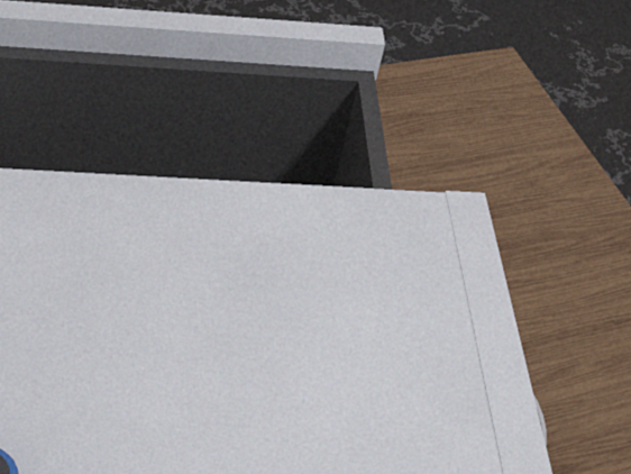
Looking through the camera, point <391, 78> is about 110 centimeters away.
Point <381, 449> lies at a distance from point <578, 40> of about 215 centimeters.
Relative to the camera, point <527, 471> sits at a depth of 29 centimeters.
Of point <578, 40> and point <270, 424>, the camera is farther from point <578, 40>.
The camera sees point <345, 207> at a depth of 35 centimeters.
Measured from the camera, point <499, 45> is 223 centimeters away.
The z-distance from the camera to point <381, 449> is 29 centimeters.
